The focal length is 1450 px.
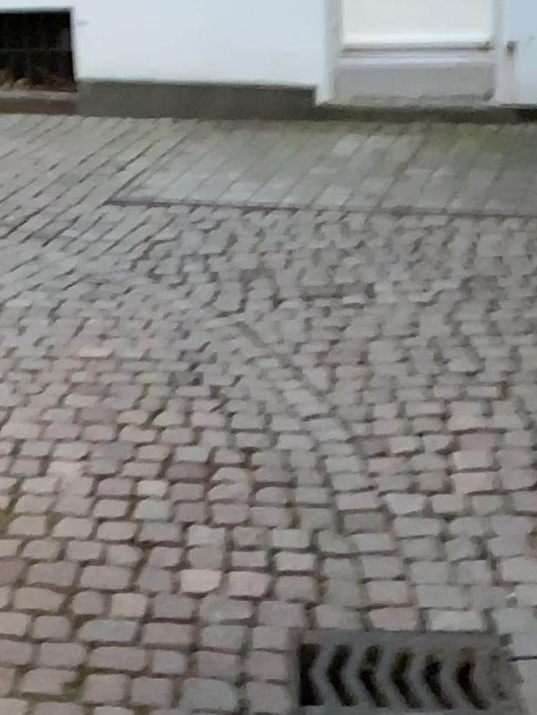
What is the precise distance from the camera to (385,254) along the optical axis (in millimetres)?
4705

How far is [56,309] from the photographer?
4.43 metres

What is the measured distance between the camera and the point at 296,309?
14.4 feet

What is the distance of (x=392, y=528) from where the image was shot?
10.4 ft

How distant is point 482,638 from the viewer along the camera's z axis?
276 centimetres

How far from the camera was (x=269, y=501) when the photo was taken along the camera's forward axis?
3.28 meters

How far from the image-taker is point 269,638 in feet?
9.04
